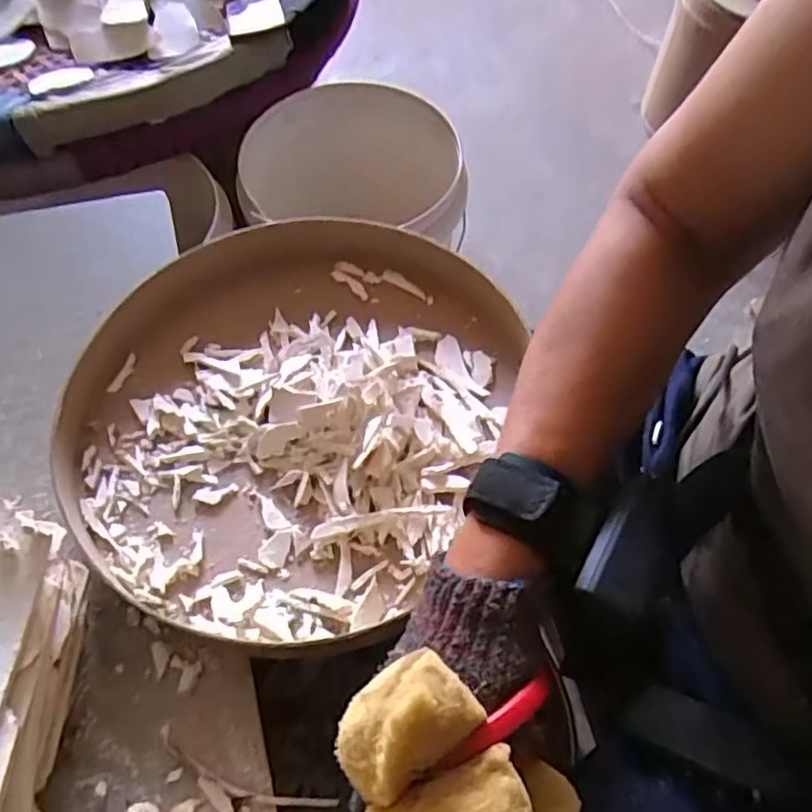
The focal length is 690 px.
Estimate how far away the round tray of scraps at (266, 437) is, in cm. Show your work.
Edge pixels: (51, 431), (499, 431)
Real span ~ 29.7 cm
Span in the image = 499 - 51 = 448 px
Depth = focal length * real span / span in the image = 690 * 29.7 / 448 = 45.7 cm
